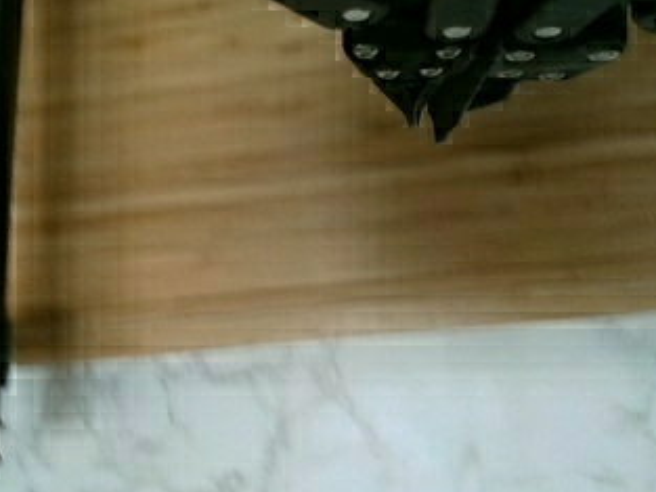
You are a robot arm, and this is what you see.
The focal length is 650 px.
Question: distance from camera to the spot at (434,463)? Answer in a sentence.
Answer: It's roughly 29.1 cm from the lens.

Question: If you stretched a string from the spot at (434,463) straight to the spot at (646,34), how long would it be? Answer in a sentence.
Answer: That's roughly 21.0 cm.

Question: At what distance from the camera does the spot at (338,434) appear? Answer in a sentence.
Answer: The camera is 29.7 cm from the spot at (338,434).

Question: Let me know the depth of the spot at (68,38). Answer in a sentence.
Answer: I'd estimate 31.8 cm.

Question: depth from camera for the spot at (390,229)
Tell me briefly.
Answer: Somewhere near 29.1 cm.

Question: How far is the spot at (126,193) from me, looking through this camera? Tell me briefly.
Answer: Depth: 30.6 cm.

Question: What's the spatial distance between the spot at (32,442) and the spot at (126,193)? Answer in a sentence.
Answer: It's about 13.1 cm.

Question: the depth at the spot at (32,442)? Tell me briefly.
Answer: 31.4 cm, roughly.

